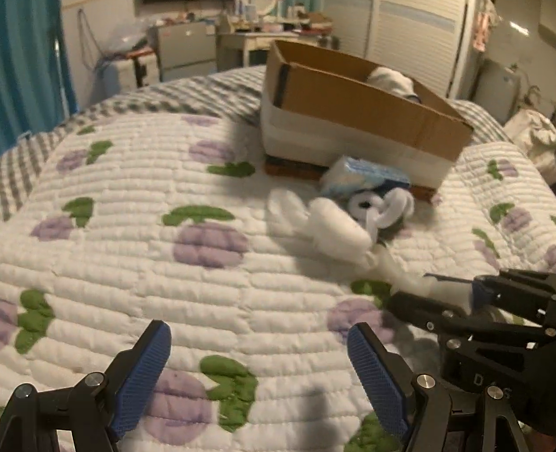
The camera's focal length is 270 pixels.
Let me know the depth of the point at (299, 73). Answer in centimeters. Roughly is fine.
about 19 cm
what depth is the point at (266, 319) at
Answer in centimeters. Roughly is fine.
about 15 cm
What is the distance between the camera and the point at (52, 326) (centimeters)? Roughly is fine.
about 11 cm
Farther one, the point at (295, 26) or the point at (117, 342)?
the point at (295, 26)
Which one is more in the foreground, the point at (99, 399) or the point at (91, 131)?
the point at (99, 399)
